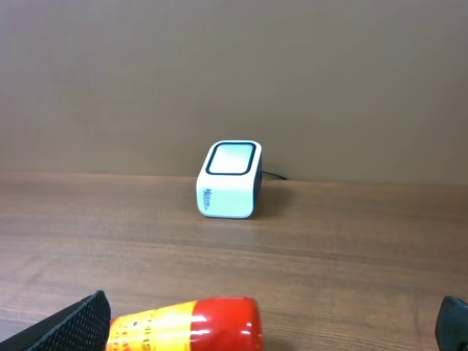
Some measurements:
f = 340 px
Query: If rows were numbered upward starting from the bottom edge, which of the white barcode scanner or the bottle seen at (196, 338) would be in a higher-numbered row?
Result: The white barcode scanner.
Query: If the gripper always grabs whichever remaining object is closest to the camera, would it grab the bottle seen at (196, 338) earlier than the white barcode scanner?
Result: Yes.
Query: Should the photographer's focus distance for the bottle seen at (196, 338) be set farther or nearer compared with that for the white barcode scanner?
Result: Nearer.
